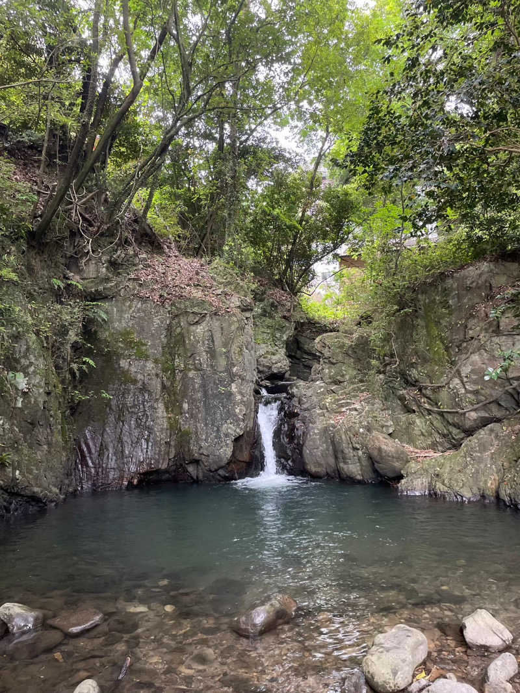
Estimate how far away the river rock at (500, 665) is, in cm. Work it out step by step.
Edge pixels: (487, 667), (518, 667)
Actual span ≈ 24.9 cm
Span in pixels = 518 − 487 = 31 px
Focal length ≈ 400 px
Distance from the camera = focal length × actual span ÷ span in pixels = 400 × 24.9 ÷ 31 = 321.3 cm
